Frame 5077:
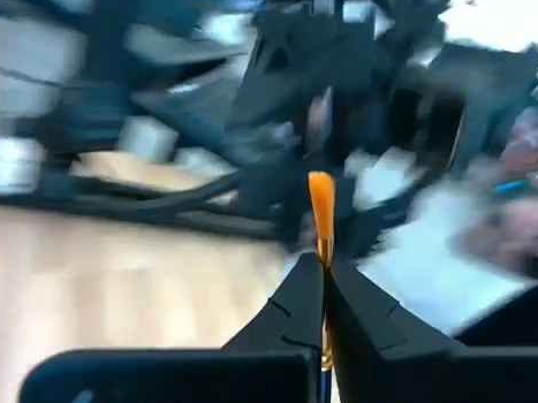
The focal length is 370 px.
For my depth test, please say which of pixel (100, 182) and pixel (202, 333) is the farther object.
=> pixel (100, 182)
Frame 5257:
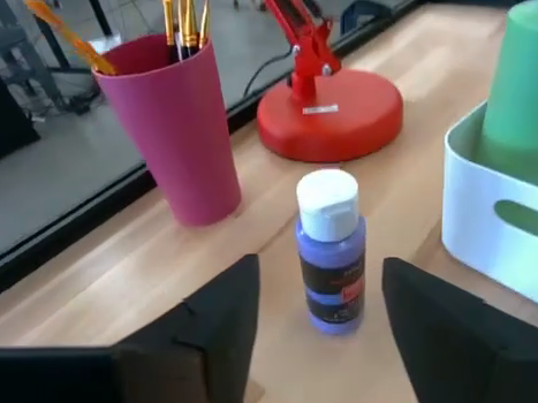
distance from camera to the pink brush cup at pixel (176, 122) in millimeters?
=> 238
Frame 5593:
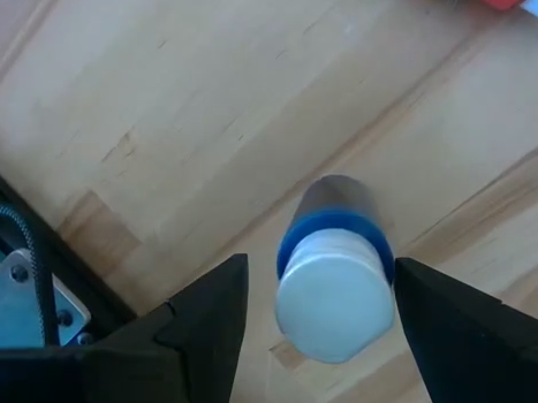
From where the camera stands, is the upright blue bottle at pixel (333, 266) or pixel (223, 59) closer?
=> upright blue bottle at pixel (333, 266)
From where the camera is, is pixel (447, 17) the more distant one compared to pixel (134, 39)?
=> no
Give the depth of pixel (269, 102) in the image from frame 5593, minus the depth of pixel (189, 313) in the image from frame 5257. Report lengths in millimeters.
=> 102
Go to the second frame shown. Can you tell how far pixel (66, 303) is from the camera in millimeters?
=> 267
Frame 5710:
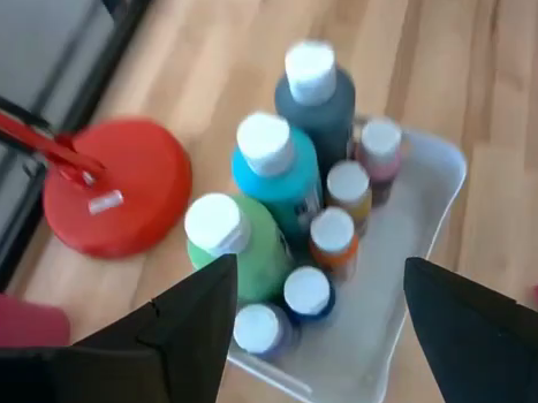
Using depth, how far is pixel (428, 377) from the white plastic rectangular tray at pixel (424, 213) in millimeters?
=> 132
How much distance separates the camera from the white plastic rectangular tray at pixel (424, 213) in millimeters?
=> 319
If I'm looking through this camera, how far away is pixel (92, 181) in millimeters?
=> 331
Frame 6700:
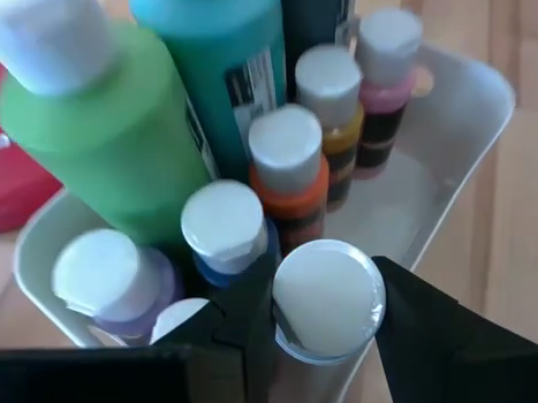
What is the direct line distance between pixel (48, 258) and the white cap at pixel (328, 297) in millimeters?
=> 124
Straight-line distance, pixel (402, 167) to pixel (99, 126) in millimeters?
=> 192
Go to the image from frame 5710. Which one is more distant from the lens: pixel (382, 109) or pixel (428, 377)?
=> pixel (382, 109)
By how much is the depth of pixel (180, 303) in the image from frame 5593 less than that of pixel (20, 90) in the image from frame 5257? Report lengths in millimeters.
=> 2549
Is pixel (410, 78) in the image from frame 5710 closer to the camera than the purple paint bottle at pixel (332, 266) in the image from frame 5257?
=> no
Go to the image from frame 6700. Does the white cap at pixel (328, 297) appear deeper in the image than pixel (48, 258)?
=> no
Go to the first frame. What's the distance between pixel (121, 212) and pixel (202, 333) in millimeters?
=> 201
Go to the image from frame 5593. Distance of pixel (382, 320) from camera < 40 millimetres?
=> no
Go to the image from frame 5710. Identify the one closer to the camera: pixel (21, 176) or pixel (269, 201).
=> pixel (269, 201)
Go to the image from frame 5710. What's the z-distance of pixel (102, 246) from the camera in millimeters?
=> 344
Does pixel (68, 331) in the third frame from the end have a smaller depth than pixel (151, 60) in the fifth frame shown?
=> no
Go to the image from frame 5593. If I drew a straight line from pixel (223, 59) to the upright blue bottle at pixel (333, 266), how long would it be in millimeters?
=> 125
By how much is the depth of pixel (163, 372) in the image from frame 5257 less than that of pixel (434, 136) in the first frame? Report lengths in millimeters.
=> 154
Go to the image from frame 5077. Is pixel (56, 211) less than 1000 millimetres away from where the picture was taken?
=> yes
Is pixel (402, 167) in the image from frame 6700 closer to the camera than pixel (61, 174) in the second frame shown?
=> yes
